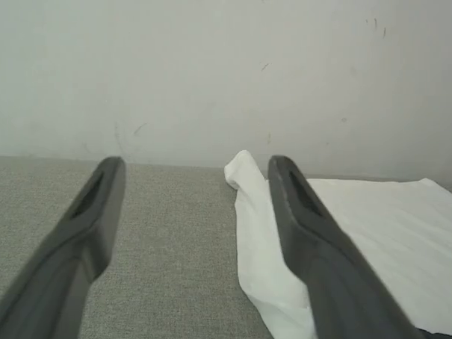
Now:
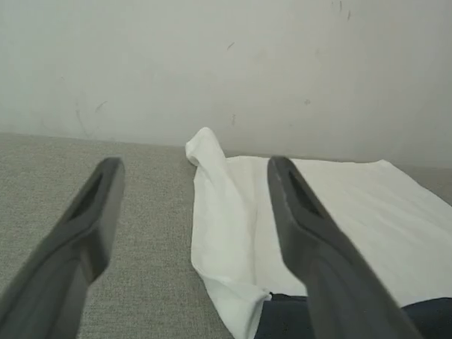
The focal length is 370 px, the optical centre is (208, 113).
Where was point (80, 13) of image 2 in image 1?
[119, 42]
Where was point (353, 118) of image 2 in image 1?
[392, 135]
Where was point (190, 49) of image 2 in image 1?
[225, 72]
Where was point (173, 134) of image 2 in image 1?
[213, 157]
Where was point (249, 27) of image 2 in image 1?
[283, 48]
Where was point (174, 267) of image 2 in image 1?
[222, 295]
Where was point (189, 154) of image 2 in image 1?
[228, 177]
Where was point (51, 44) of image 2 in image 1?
[93, 72]
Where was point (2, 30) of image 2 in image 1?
[47, 61]
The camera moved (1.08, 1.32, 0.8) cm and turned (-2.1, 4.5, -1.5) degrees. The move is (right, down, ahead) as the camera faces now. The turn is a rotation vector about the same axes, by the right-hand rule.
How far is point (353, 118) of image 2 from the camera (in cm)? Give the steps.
Match in image 1: (392, 135)
Lens distortion: small
Without the rotation = (392, 135) rotated by (2.1, -4.5, 1.5) degrees = (356, 125)
Shift in y = 125 - 118 = 7 px, too small to triangulate
Depth ≈ 66.6 cm
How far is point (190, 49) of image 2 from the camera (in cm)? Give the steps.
Match in image 1: (225, 72)
Lens distortion: small
Without the rotation = (225, 72) rotated by (2.1, -4.5, 1.5) degrees = (197, 58)
Shift in y = 58 - 49 = 9 px, too small to triangulate
Depth ≈ 57.4 cm
